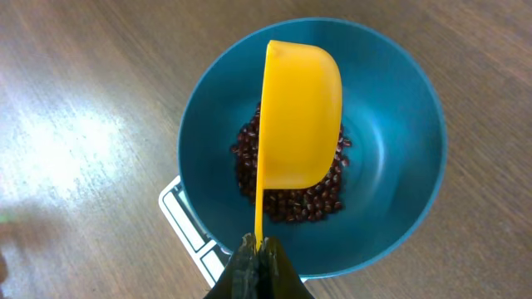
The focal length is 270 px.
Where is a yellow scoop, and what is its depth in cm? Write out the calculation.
Position in the image: (302, 86)
Endpoints: (258, 144), (334, 150)
Apparent size = √((334 − 258)² + (150 − 144)²) = 76 px
True size ≈ 3.1 cm
Depth = focal length × true size / apparent size = 270 × 3.1 / 76 = 11.0 cm
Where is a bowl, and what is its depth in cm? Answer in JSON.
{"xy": [392, 113], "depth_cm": 19.5}
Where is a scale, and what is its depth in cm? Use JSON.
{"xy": [209, 257], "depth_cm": 25.7}
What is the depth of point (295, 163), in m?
0.11
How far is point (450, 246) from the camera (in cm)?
23.0
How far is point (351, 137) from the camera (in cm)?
22.8
